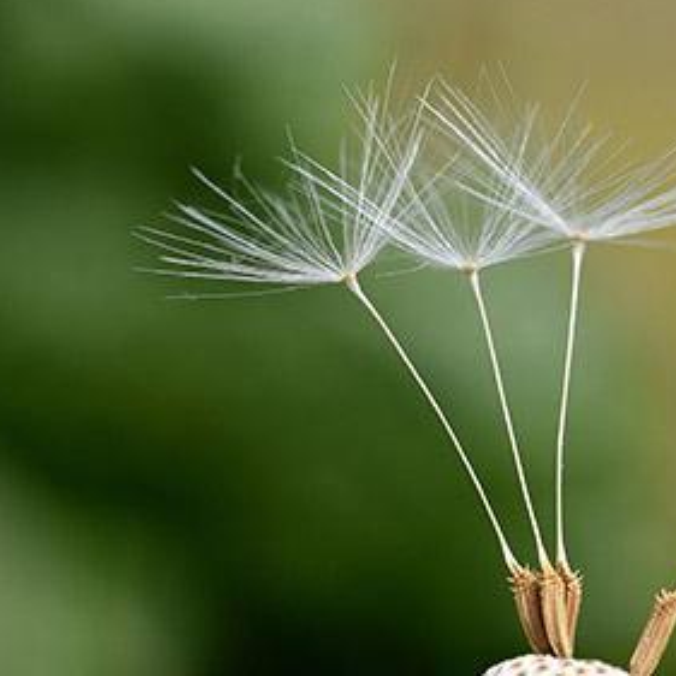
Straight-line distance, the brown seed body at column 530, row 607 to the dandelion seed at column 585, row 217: 1.6 centimeters.
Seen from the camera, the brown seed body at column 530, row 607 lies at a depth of 9.2 centimeters.
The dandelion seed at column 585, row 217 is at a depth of 10.2 centimeters.
